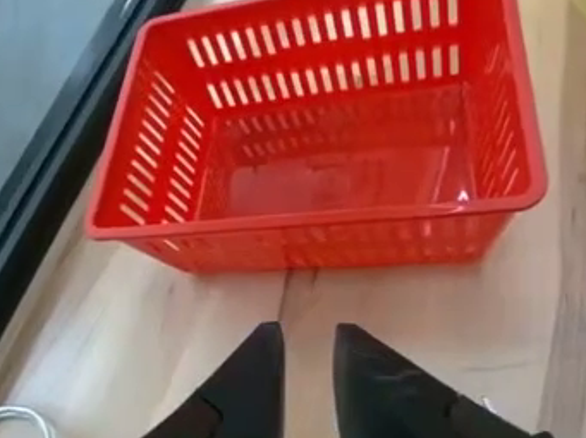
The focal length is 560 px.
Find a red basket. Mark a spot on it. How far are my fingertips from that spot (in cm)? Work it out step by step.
Where the fingertips would meet: at (310, 348), depth ≈ 11.0 cm
Red basket: at (325, 141), depth ≈ 26.5 cm
Forward = object depth - fingertip depth = 26.5 - 11.0 = 15.5 cm
Right of the fingertips ≈ 2.2 cm
Down from the fingertips ≈ -7.1 cm
Distance = √(forward² + right² + down²) = √(15.5² + 2.2² + (-7.1)²) = 17.2 cm
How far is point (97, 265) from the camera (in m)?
0.27
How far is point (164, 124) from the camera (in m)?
0.25
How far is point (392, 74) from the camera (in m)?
0.25
